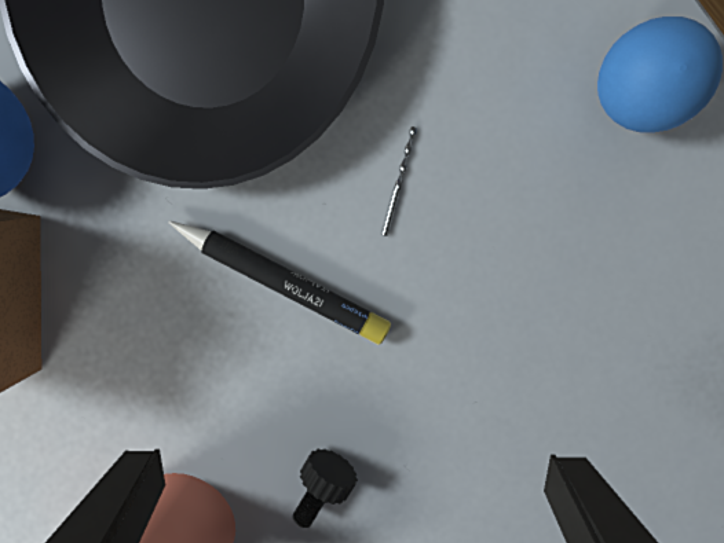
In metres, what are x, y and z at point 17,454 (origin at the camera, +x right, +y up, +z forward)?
(-0.208, -0.111, 0.312)

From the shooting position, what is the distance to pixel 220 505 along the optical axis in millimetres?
297

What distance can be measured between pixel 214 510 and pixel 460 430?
0.14m

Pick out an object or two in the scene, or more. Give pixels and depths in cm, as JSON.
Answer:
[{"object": "bolt", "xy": [324, 484], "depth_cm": 26.3}, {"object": "ball", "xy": [659, 74], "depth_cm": 20.0}, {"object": "plate", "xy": [192, 36], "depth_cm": 25.0}, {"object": "marker", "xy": [286, 282], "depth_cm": 26.0}]

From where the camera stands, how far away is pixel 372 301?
271 mm

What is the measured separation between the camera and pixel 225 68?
0.25 m

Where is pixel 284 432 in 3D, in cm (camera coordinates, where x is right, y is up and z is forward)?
(-4.3, -8.9, 29.1)

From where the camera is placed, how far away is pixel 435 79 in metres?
0.25

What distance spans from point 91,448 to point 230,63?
0.23 m

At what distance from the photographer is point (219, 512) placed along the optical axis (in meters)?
0.29

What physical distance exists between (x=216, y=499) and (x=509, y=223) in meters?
0.22

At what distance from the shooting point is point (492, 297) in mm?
265

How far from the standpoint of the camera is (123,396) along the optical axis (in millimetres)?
297

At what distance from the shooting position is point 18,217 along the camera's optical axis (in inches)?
10.42

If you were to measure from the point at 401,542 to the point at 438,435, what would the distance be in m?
0.07
